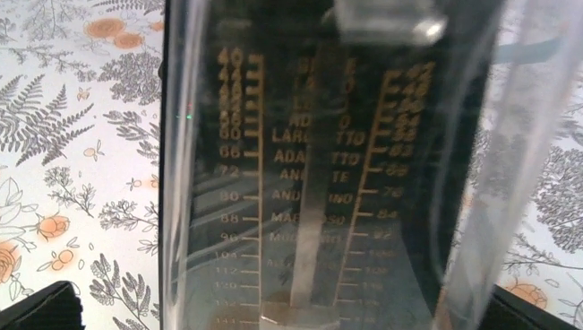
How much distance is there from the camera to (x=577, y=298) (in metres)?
0.226

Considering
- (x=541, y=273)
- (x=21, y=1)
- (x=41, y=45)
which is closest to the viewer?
(x=541, y=273)

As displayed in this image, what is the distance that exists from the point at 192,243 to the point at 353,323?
38 mm

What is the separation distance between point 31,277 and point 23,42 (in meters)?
0.277

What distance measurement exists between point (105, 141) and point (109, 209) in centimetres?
6.6

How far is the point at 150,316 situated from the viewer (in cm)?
20.1

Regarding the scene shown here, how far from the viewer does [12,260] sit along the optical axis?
0.216m

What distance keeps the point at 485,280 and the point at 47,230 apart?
0.268 metres

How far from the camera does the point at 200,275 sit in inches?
2.64

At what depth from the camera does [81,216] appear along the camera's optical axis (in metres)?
0.239

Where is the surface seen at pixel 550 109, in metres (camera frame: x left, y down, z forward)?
(-0.222, -0.047, 0.344)

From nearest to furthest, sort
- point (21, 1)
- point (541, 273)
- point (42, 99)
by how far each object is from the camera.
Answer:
point (541, 273)
point (42, 99)
point (21, 1)

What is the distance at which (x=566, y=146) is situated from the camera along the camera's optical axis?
1.027ft

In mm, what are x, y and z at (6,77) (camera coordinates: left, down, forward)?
(259, -80, 331)

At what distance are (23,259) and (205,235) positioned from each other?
0.218 m

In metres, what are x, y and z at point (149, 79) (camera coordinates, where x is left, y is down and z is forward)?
(0.129, -0.077, 0.340)

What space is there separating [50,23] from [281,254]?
17.91 inches

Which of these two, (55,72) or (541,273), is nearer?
(541,273)

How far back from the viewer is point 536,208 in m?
0.268

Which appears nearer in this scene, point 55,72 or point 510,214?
point 510,214

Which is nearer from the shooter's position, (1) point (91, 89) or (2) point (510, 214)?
(2) point (510, 214)

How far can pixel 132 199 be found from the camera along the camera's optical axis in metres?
0.251

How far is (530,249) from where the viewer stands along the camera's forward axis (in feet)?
0.808
